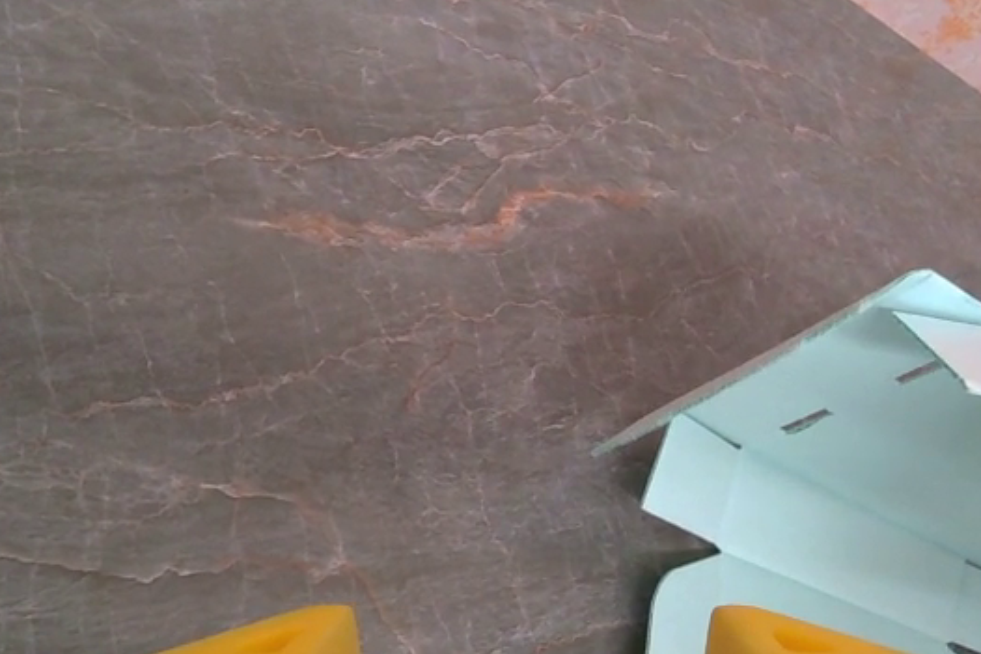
The paper box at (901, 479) sits 22.2cm from the gripper's fingertips.
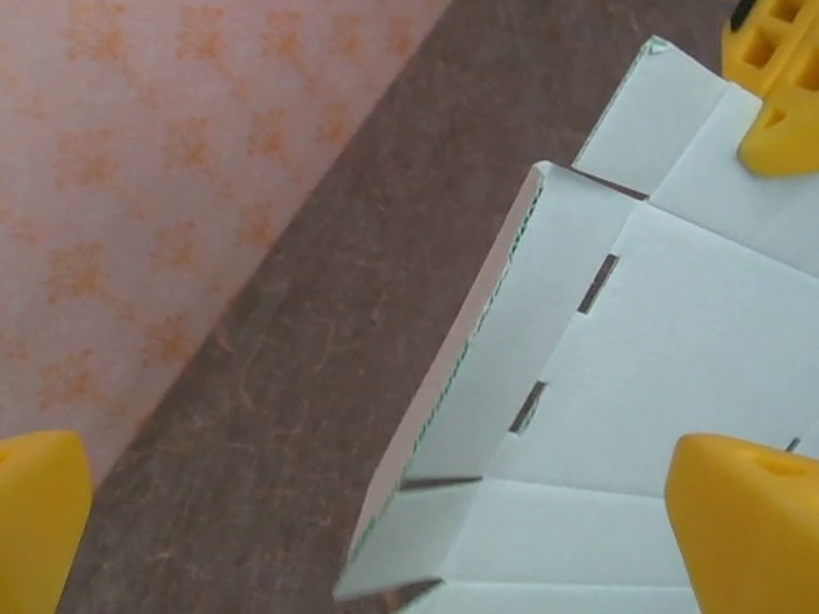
The paper box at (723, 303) sits 16.4cm from the gripper's fingertips.
